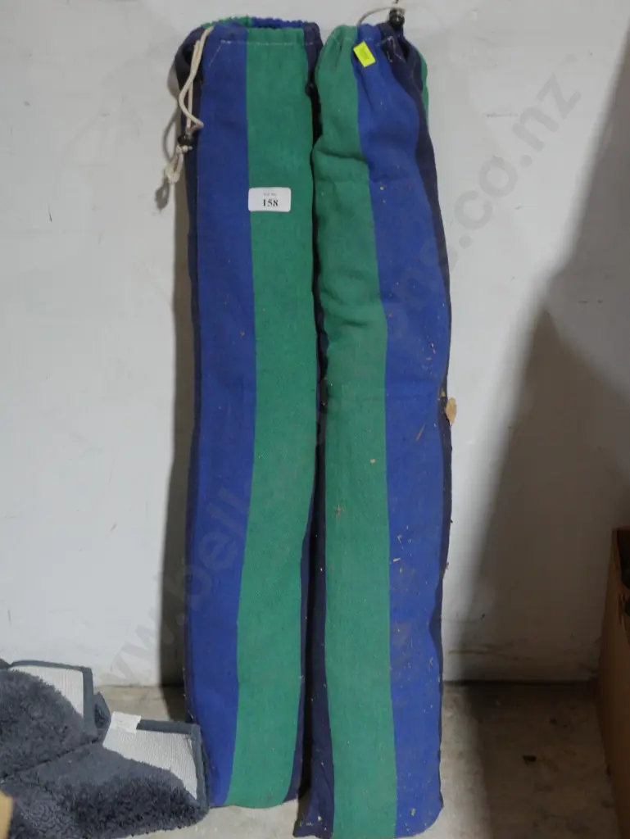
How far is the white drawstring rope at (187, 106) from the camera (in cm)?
162.0
